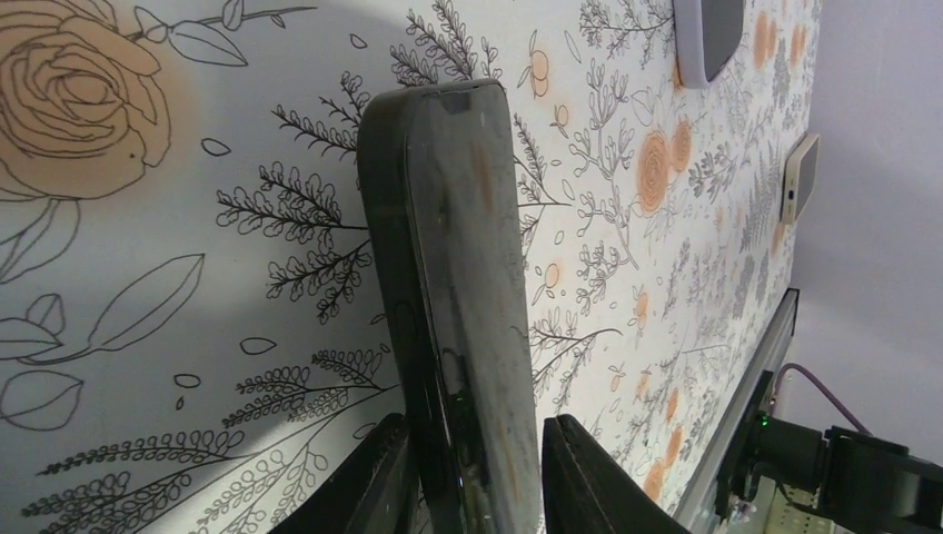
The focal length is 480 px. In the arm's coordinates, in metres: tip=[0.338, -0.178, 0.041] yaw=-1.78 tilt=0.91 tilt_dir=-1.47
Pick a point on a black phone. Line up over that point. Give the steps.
Black phone: at (434, 139)
Spot straight below the gripper: (481, 439)
Offset right in the image: about -0.012 m
Offset up in the image: about 0.057 m
Image right, in the arm's axes = (cos(yaw), sin(yaw)) = (cos(-1.78), sin(-1.78)) = (-0.208, -0.978)
Image up, in the arm's axes = (-sin(yaw), cos(yaw)) = (0.978, -0.208)
Move = offset right * image right + offset up * image up = -0.012 * (-0.208, -0.978) + 0.057 * (0.978, -0.208) = (0.058, 0.000) m
Target = tip + move = (0.338, -0.178) + (0.058, 0.000) = (0.396, -0.178) m
Length of the move = sqrt(0.058^2 + 0.000^2) = 0.058 m
Already lined up (within 0.02 m)? 0.058 >= 0.02, so no
